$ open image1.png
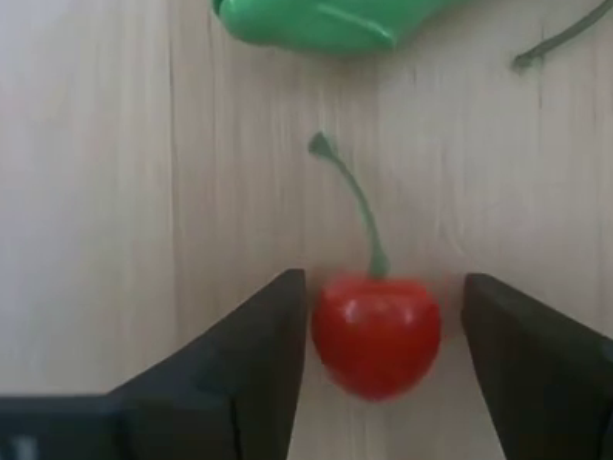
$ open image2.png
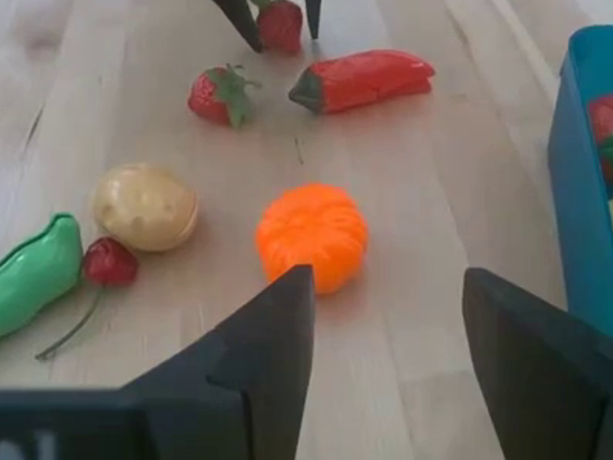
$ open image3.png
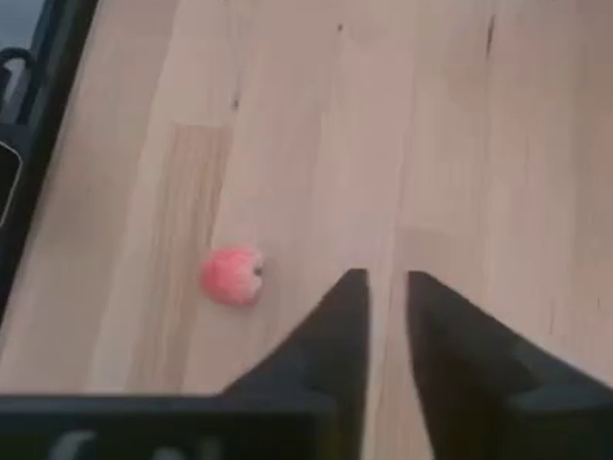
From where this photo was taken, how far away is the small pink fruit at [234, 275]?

Its depth is about 23.5 centimeters.

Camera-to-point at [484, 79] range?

Looks like 27.2 centimeters.

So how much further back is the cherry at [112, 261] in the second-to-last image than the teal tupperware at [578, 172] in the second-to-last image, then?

Around 4.0 centimeters, I think.

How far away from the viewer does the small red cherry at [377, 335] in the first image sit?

I'd estimate 9.0 centimeters.

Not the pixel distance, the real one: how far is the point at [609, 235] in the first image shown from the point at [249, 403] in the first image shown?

Estimated: 8.4 centimeters.

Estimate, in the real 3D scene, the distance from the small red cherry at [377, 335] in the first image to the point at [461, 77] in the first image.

5.8 centimeters

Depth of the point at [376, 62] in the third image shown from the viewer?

27.9 centimeters, roughly.

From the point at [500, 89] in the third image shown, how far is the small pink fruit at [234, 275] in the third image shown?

Roughly 17.8 centimeters in a straight line.

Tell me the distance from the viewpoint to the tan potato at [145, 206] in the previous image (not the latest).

Its depth is about 24.0 centimeters.

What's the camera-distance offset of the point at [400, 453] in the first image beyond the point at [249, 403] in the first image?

Roughly 4.5 centimeters farther from the camera.

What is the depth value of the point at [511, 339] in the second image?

Roughly 7.8 centimeters.

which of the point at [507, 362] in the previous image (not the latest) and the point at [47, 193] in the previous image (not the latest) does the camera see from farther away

I'd go with the point at [47, 193] in the previous image (not the latest).

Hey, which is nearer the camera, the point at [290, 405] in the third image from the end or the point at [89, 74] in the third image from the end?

The point at [290, 405] in the third image from the end is nearer the lens.

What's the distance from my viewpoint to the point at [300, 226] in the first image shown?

11.1 centimeters, roughly.

